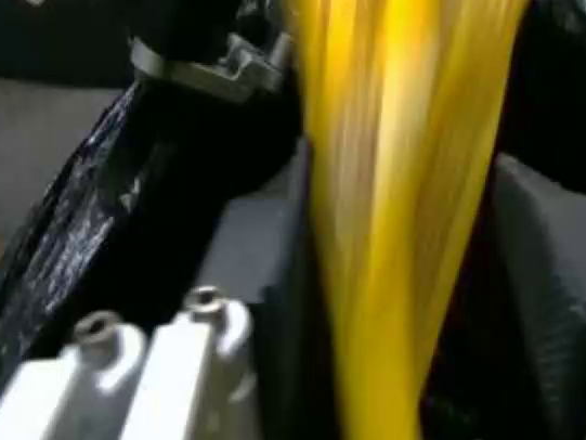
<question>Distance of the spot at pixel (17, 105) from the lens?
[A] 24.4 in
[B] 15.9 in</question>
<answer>[A]</answer>
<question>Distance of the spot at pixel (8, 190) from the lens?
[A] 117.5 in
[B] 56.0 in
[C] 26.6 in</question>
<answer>[C]</answer>
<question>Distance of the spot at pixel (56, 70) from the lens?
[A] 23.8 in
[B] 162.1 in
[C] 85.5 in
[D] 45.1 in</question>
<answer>[A]</answer>
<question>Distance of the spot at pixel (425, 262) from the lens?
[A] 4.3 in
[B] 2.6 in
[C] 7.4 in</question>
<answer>[A]</answer>
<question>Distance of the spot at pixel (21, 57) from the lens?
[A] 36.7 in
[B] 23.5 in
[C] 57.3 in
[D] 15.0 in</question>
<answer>[B]</answer>
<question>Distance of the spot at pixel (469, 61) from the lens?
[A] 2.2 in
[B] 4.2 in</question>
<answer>[B]</answer>
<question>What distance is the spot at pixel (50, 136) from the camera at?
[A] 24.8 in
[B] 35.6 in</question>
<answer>[A]</answer>
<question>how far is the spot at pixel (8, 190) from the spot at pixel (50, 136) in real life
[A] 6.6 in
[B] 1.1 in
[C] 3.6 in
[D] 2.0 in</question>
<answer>[C]</answer>
